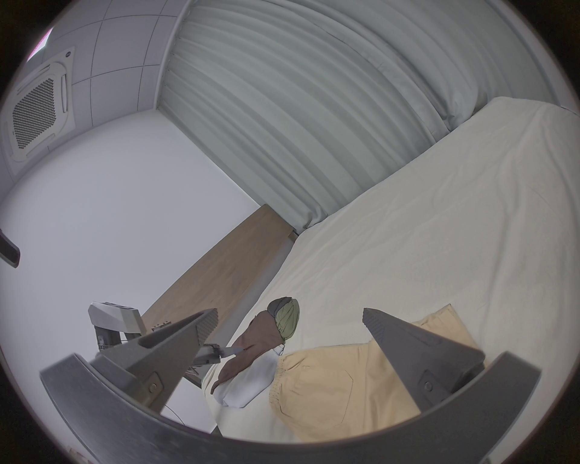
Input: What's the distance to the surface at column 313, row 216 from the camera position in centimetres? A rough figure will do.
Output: Approximately 142 cm.
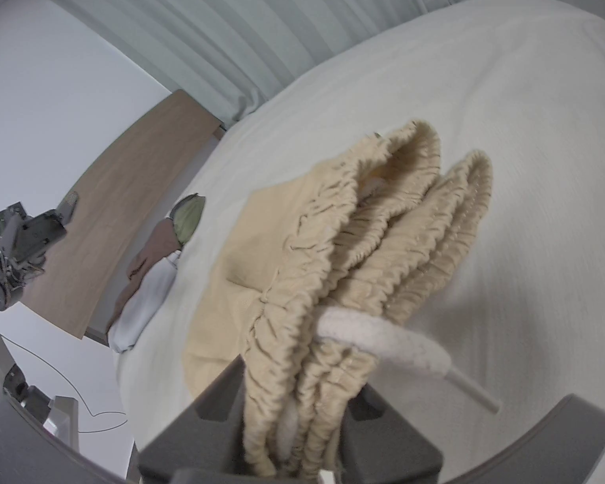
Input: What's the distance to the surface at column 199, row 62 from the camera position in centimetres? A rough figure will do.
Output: Approximately 87 cm.
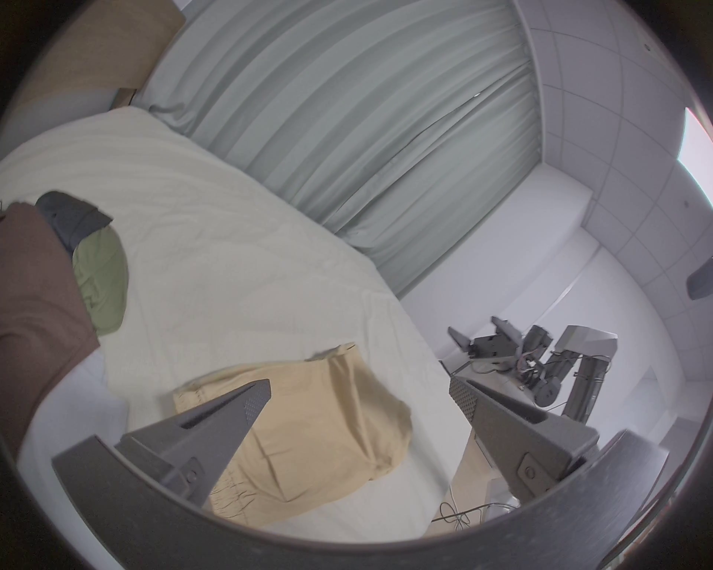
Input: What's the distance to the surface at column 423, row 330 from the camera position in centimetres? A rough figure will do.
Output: Approximately 205 cm.
